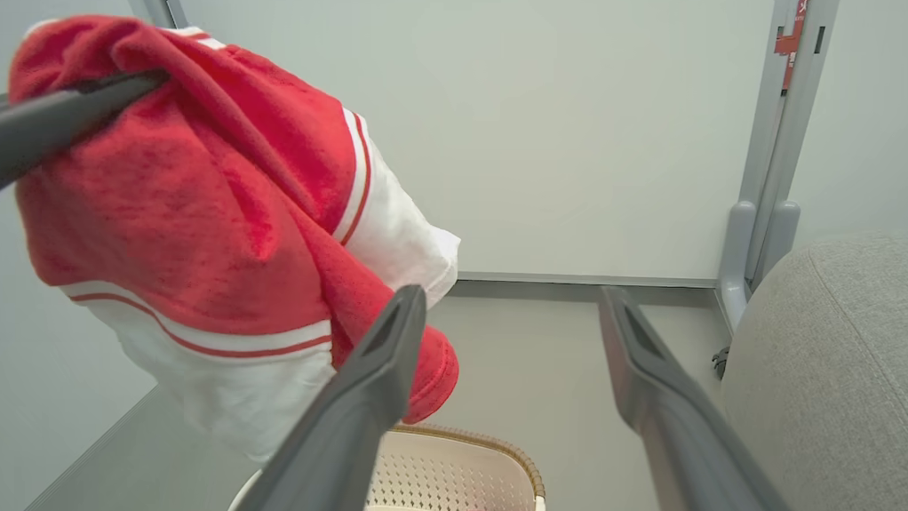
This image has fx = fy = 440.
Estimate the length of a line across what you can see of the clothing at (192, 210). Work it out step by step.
Real span ≈ 12.9 cm
Edge pixels: (94, 313), (310, 87)
Apparent span = √((310 − 94)² + (313 − 87)²) = 313 px
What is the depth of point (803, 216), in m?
0.712
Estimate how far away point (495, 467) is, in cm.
48.0
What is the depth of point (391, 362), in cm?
8.4
